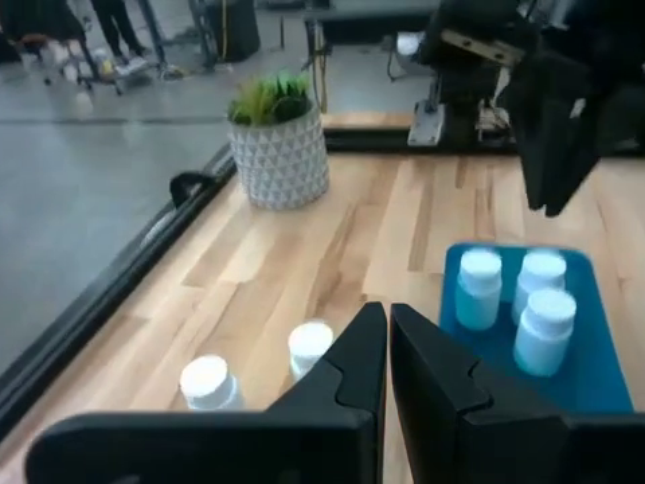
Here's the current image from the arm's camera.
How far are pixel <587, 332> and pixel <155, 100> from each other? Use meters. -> 3.865 m
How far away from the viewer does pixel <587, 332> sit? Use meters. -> 0.366 m
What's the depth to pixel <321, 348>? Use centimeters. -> 34.5 cm
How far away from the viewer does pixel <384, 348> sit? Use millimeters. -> 80 mm
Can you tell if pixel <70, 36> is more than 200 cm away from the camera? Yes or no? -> yes
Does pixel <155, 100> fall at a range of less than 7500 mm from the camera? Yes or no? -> yes
